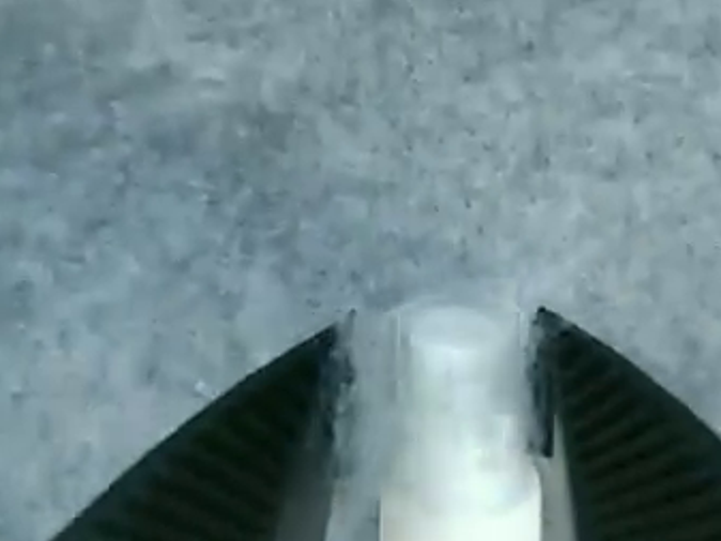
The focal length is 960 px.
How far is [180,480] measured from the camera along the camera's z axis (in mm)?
103

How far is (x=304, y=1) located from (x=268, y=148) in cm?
2.0

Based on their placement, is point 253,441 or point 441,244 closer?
point 253,441

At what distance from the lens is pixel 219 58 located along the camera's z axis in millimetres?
126

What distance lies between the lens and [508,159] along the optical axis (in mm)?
124

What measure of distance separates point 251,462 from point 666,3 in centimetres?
7.2

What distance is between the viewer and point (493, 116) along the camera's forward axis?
12.2 cm

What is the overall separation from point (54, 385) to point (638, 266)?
8.8 centimetres

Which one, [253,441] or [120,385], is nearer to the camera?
[253,441]

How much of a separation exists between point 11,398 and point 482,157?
0.082m

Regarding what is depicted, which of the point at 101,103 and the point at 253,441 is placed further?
the point at 101,103

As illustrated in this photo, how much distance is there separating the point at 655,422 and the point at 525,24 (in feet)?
0.163

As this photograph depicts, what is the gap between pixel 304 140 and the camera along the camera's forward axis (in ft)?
0.420

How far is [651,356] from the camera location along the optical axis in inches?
5.14

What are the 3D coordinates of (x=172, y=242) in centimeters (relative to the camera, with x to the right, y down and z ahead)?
(-2.6, -0.4, 13.7)

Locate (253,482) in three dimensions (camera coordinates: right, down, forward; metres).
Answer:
(-0.011, 0.022, 0.103)

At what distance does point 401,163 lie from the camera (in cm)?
12.7

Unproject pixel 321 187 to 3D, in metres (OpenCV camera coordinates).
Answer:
(-0.005, -0.011, 0.130)

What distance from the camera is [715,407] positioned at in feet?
0.432

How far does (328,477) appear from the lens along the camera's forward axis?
11.9 centimetres

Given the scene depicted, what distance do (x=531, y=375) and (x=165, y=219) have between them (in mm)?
55
